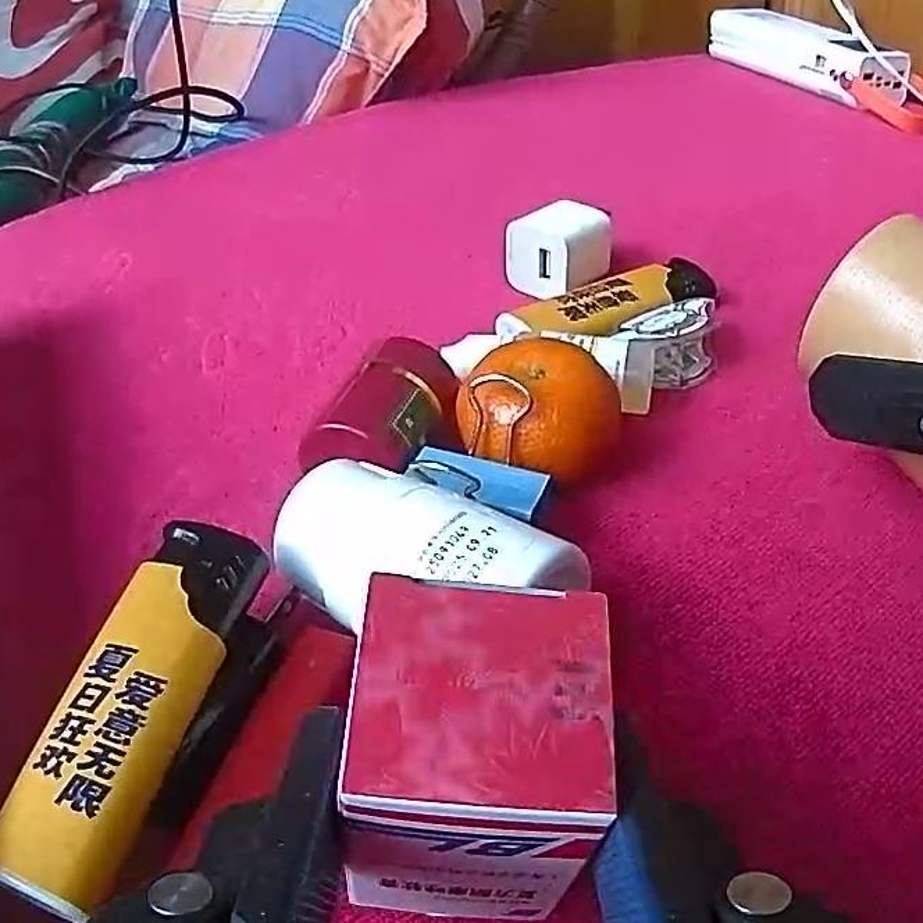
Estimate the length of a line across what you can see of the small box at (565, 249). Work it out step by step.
Actual size ≈ 3.7 cm
Endpoints: (505, 249), (610, 249)
Size in the image = 610 - 505 = 105 px
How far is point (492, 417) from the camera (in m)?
0.20
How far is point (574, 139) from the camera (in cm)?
41.2
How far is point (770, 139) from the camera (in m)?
0.42
